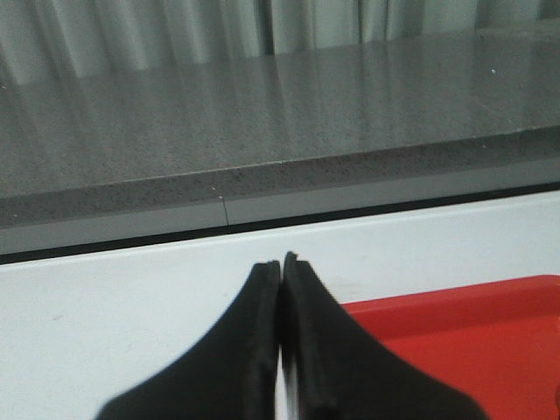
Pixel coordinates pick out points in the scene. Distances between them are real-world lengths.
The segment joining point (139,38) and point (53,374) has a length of 840 millimeters.
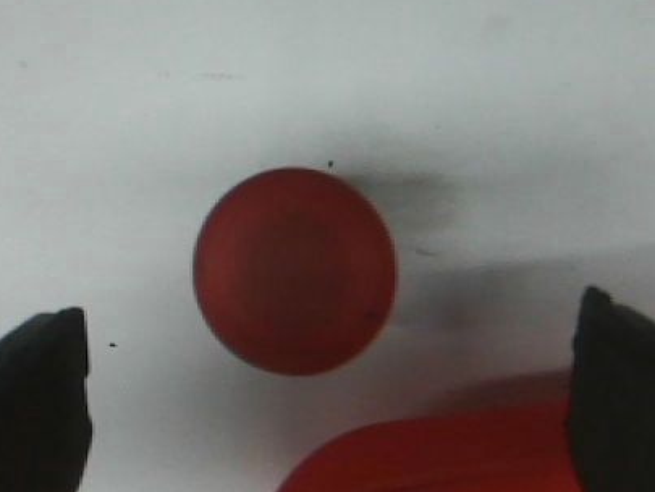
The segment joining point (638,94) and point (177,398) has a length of 157 millimeters.
